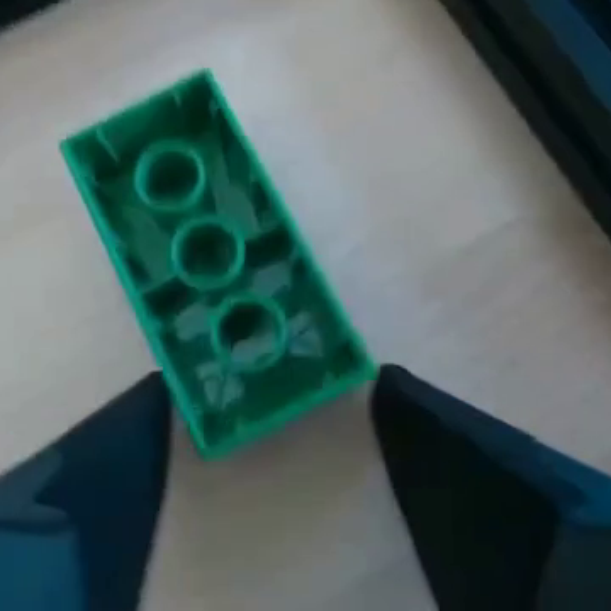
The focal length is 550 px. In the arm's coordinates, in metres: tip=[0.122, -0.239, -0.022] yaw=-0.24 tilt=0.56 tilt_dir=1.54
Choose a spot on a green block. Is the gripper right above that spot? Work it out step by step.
Green block: at (209, 284)
Going straight down, the gripper lands at: (280, 396)
Offset right in the image ≈ -0.012 m
Offset up in the image ≈ 0.019 m
Image right, in the arm's axes = (cos(yaw), sin(yaw)) = (cos(-0.24), sin(-0.24)) = (0.971, -0.238)
Image up, in the arm's axes = (-sin(yaw), cos(yaw)) = (0.238, 0.971)
Move = offset right · image right + offset up · image up = -0.012 · (0.971, -0.238) + 0.019 · (0.238, 0.971) = (-0.007, 0.021) m
Goal = tip + move = (0.122, -0.239) + (-0.007, 0.021) = (0.115, -0.218) m
Length of the move = √((-0.007)² + 0.021²) = 0.022 m
Lined up (within 0.02 m)? 0.022 ≥ 0.02, so no
